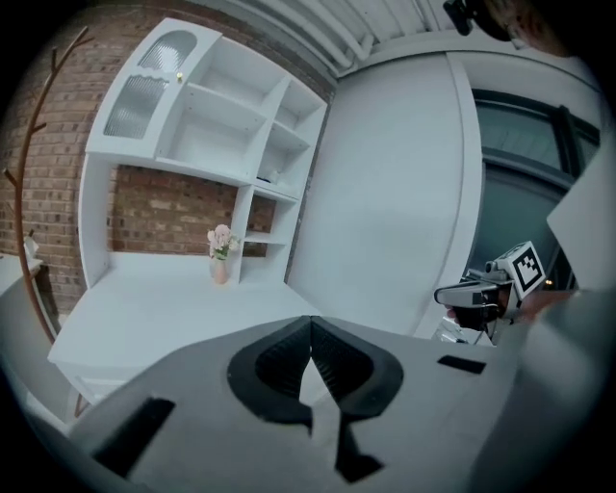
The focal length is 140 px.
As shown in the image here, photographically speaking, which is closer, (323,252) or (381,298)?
(381,298)

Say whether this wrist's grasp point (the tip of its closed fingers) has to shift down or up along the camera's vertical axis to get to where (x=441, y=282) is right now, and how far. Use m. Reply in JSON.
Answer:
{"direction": "down", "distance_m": 0.120}

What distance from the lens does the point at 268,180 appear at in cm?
70.0

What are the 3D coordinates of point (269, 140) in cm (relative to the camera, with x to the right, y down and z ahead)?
(-23.0, -62.6, 72.5)

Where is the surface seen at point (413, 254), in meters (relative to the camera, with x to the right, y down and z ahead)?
(0.543, 0.042, 0.664)

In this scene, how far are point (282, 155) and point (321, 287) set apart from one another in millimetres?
976

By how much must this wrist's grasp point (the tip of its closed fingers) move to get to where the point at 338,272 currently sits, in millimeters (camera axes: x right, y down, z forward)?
(193, 129, 875)

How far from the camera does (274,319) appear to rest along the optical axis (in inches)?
21.39

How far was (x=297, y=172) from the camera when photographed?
0.793 metres

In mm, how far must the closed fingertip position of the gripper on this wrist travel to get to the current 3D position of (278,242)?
699

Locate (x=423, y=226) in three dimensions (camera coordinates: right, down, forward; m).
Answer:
(0.586, -0.103, 0.634)

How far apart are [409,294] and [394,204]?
501mm

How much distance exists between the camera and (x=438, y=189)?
1.876 feet

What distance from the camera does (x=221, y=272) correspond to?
649 millimetres

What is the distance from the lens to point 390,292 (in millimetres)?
736

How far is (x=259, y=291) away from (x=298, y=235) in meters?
0.678

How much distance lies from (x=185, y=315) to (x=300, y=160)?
93.6cm

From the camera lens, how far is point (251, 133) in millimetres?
646

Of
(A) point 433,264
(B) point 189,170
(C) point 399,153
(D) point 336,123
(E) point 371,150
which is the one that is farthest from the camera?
(D) point 336,123

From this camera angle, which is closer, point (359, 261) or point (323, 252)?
point (359, 261)

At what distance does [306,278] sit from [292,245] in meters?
0.321

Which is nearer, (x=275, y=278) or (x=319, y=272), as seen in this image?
(x=275, y=278)

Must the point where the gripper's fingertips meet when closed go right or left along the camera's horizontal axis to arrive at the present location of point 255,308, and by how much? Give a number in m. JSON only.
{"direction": "left", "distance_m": 0.238}

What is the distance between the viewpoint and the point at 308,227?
120.3cm

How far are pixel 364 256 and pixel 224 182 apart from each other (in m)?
0.913

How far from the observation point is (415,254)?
2.159ft

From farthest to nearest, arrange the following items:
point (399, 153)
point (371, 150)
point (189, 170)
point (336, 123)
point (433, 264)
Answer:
point (336, 123)
point (371, 150)
point (399, 153)
point (433, 264)
point (189, 170)
